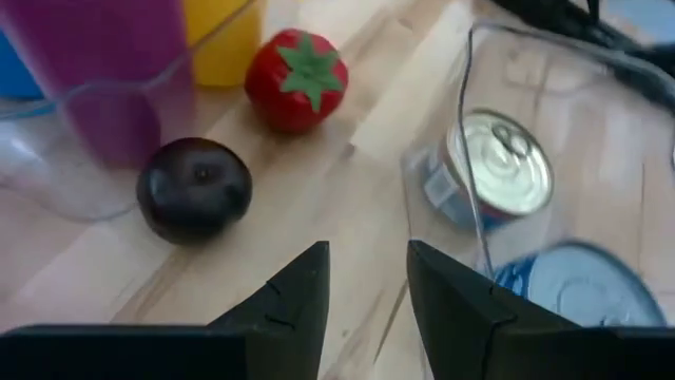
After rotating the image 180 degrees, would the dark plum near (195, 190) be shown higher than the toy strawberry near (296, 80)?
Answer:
Yes.
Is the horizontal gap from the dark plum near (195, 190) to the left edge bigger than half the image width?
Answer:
No.
